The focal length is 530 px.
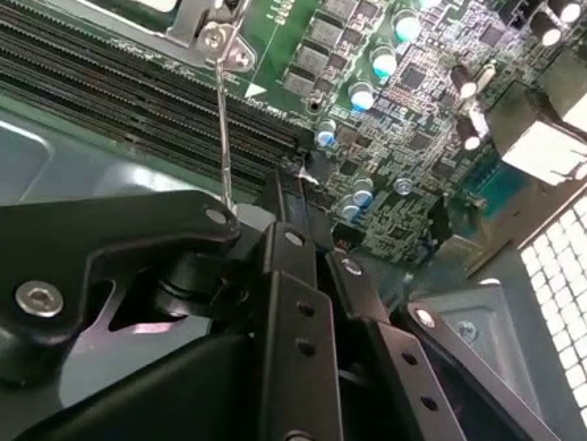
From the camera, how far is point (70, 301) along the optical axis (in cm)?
7.1

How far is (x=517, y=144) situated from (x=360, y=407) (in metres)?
0.12

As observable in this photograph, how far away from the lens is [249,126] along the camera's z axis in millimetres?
207

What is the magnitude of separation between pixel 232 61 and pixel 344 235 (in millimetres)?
96

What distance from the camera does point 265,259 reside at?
0.345 ft

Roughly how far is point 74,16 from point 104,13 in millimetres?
12

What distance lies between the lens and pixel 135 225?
9.3 cm

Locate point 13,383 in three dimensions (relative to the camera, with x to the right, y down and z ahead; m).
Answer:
(-0.037, 0.022, 0.066)

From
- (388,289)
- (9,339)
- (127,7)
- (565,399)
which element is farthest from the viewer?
(388,289)

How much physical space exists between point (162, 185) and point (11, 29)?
3.23 inches

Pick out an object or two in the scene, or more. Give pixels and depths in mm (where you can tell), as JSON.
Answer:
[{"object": "metal load plate", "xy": [213, 21], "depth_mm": 178}, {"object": "thin wire socket lever", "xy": [224, 120]}]

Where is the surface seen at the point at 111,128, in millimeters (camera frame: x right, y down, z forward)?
(-75, -38, 211)

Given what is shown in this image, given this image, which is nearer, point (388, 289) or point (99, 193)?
point (99, 193)

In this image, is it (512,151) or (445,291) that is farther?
(445,291)

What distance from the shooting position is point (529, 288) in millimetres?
184

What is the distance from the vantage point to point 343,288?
0.11 m

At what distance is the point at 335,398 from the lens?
0.242ft

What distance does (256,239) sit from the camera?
0.12 metres
